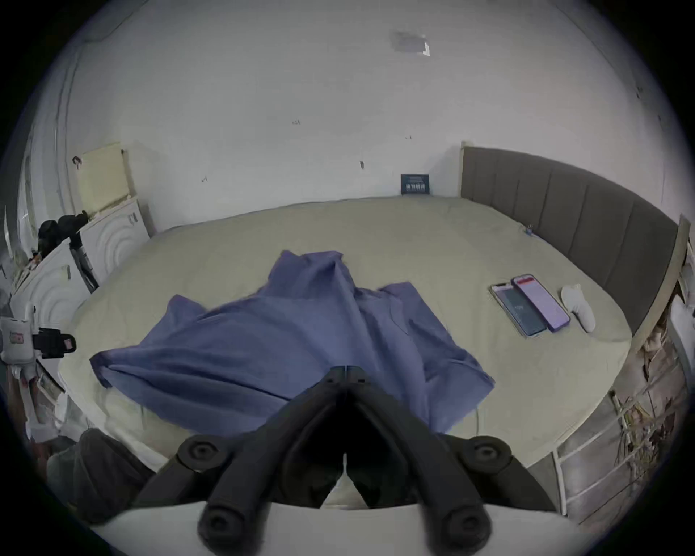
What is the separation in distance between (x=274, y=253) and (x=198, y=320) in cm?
28.7

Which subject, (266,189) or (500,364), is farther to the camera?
(266,189)

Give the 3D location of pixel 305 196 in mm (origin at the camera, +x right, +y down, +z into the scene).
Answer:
(-243, -469, 1106)

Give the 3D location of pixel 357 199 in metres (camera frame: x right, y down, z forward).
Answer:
(0.048, -0.399, 0.999)

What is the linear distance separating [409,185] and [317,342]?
43.39 inches

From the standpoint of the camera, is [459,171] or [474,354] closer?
[474,354]

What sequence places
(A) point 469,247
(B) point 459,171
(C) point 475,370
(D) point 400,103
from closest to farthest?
(C) point 475,370, (A) point 469,247, (D) point 400,103, (B) point 459,171

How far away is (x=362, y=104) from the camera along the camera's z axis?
82.8 cm

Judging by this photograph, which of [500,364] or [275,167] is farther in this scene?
[275,167]

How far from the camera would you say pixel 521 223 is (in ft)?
1.824

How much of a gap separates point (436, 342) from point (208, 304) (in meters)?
0.449

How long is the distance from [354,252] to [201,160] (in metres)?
1.188

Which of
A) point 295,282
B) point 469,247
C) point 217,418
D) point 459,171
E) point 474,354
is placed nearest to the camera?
point 217,418

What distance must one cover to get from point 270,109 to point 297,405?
1269 millimetres

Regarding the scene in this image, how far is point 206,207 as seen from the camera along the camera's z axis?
1.082m

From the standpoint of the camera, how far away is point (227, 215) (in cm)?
112.6

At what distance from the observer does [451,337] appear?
283mm

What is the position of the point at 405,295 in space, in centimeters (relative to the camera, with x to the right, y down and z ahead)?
(10.4, 3.1, 35.8)

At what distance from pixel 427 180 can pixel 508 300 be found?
3.227 ft

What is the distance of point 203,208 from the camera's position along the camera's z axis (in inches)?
42.66

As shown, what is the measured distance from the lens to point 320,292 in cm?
38.2

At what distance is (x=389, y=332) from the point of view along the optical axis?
28.5cm

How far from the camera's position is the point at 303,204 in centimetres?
104.0
